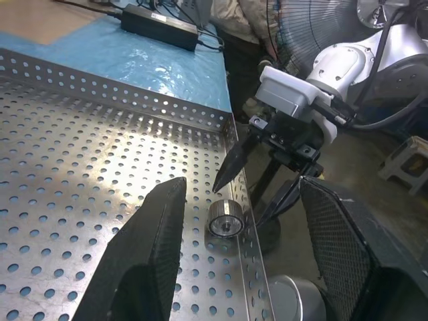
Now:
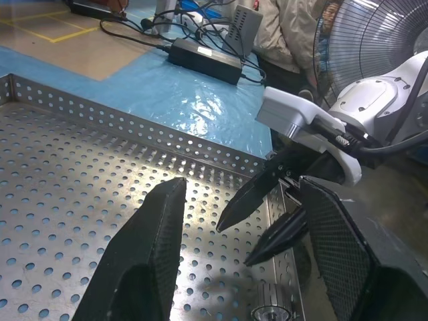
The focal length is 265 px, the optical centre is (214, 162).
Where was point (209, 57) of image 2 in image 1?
[164, 22]
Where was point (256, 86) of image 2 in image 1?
[214, 53]
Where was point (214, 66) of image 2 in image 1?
[169, 32]
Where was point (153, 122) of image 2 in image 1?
[106, 78]
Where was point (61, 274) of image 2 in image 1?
[19, 214]
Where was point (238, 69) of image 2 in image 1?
[194, 34]
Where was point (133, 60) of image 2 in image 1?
[83, 27]
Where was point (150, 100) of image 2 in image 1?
[103, 64]
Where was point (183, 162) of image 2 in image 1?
[141, 118]
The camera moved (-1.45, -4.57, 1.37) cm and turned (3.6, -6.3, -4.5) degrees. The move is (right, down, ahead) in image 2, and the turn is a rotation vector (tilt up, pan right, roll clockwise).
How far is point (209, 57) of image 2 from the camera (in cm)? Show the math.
Match in image 1: (164, 22)
Lens distortion: small
Corrected for the turn = (164, 22) rotated by (-3.6, 6.3, 4.5) degrees = (205, 42)
Disparity in y = 42 - 57 = -15 px
Pixels from centre = 42 - 162 = -120 px
Depth = (focal length * move down - pixels from centre * move ahead) / disparity = (265 * (-4.57) - (-120) * 1.37) / (-15) = (-1211.05 - (-164.4)) / (-15) = -1046.65 / (-15) = 69.8 cm
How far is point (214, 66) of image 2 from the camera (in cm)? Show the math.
Match in image 1: (169, 32)
Lens distortion: small
Corrected for the turn = (169, 32) rotated by (-3.6, 6.3, 4.5) degrees = (209, 51)
Disparity in y = 51 - 66 = -15 px
Pixels from centre = 51 - 162 = -111 px
Depth = (focal length * move down - pixels from centre * move ahead) / disparity = (265 * (-4.57) - (-111) * 1.37) / (-15) = (-1211.05 - (-152.07)) / (-15) = -1058.98 / (-15) = 70.6 cm
